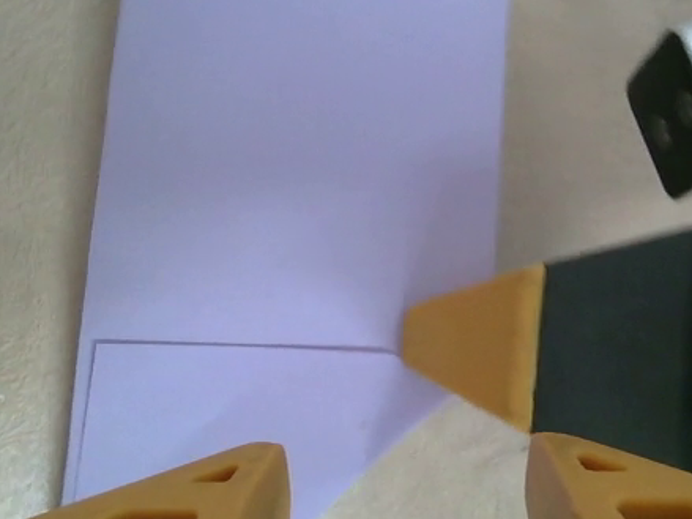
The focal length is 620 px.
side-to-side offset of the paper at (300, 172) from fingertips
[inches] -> 1.0in left to line up with the paper at (300, 172).
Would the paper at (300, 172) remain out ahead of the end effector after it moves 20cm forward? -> Nope.
